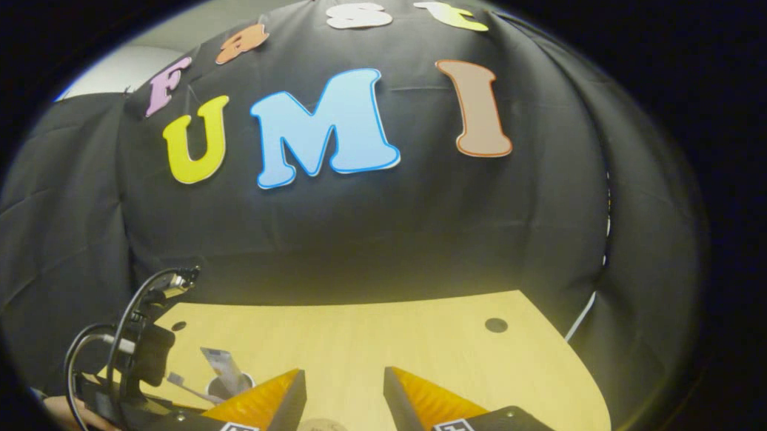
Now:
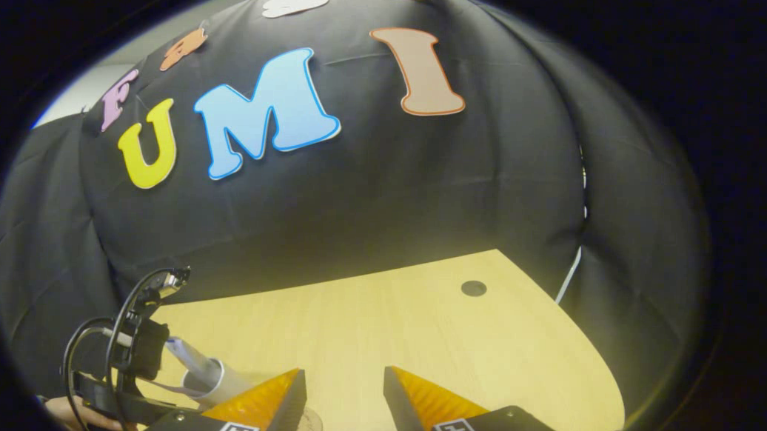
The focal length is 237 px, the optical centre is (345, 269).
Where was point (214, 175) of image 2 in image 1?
[263, 183]
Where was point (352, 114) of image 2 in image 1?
[410, 145]
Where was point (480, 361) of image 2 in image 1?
[497, 391]
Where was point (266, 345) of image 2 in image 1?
[294, 358]
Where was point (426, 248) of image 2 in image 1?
[456, 282]
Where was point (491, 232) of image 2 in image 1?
[517, 274]
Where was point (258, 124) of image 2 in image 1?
[317, 140]
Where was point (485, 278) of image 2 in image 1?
[507, 317]
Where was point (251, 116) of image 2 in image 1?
[311, 131]
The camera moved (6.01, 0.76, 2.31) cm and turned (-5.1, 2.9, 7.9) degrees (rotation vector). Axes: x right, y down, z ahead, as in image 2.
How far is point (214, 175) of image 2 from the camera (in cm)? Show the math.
Same point in image 1: (263, 183)
Lens distortion: too large to triangulate
Estimated depth: about 51.1 cm
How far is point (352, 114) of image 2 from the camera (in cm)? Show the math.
Same point in image 1: (410, 145)
Lens distortion: too large to triangulate
Estimated depth: about 38.8 cm
